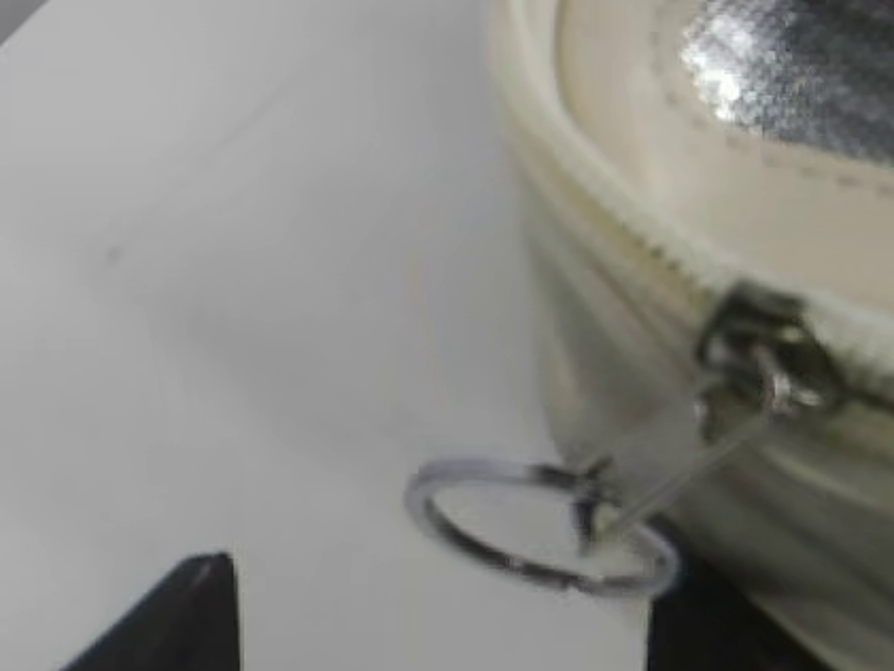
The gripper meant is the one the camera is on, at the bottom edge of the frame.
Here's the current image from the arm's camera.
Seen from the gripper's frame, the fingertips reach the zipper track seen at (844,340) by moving 1 inch to the right, 2 inches up and 1 inch back.
